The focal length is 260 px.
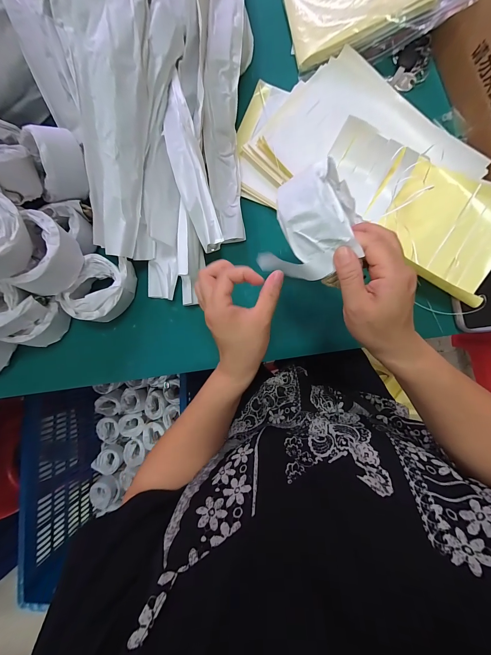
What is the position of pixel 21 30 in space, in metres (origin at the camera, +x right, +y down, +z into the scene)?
(-0.307, -0.407, 0.362)

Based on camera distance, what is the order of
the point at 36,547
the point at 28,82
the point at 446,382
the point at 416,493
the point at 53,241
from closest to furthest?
the point at 416,493 → the point at 446,382 → the point at 53,241 → the point at 28,82 → the point at 36,547

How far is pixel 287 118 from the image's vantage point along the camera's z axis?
414 mm

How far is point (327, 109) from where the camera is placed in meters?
0.402

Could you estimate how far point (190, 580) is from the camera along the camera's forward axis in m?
0.168

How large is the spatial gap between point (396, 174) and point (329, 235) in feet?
0.802

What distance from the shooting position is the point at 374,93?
0.389m

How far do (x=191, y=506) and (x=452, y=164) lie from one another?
1.756ft

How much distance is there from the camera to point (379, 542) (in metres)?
0.182

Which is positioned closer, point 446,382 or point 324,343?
point 446,382

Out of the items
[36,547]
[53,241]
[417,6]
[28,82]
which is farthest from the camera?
[36,547]

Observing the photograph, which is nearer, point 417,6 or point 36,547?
point 417,6

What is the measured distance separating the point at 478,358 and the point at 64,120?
4.317 feet

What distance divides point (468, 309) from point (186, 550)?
422 millimetres

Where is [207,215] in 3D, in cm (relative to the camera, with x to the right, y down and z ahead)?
(-4.8, -14.1, 33.3)

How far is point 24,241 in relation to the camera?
326 mm

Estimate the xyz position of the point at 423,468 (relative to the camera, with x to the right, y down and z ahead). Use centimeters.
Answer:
(14.8, 11.7, 21.9)

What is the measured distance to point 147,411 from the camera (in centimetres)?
104.1

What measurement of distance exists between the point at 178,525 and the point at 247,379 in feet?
0.441

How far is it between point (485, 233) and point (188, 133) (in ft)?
1.356

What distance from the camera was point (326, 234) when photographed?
0.226 meters

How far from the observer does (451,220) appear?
1.201 ft

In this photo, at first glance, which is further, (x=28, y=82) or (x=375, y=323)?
(x=28, y=82)
